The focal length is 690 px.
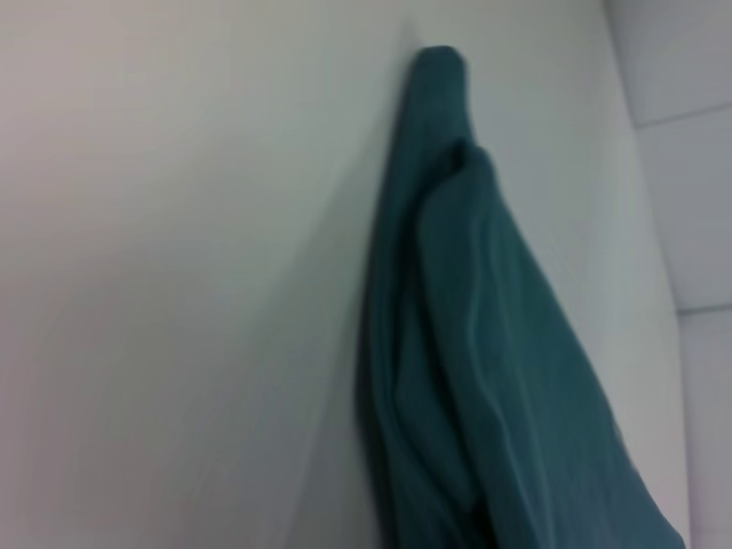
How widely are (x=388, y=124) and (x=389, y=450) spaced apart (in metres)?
0.114

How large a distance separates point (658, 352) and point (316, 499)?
76.1 centimetres

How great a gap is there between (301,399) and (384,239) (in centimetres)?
7.2

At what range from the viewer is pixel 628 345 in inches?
25.80

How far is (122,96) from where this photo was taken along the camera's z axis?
0.138 metres

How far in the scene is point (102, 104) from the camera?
0.435 feet

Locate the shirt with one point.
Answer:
(480,342)

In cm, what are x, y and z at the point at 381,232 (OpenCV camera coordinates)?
(0.8, -1.5, 23.0)

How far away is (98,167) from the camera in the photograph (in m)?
0.130

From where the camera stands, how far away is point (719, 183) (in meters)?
0.958

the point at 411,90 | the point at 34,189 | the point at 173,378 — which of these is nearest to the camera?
the point at 34,189

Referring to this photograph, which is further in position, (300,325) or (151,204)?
(300,325)

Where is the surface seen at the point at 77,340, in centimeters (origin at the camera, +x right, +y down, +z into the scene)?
(-4.8, 1.1, 12.1)

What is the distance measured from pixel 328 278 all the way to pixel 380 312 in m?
0.028

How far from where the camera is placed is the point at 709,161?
3.073 ft

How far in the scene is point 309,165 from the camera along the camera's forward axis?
0.647 ft

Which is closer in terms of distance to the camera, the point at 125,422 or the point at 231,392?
the point at 125,422

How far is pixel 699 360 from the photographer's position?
1.073 metres
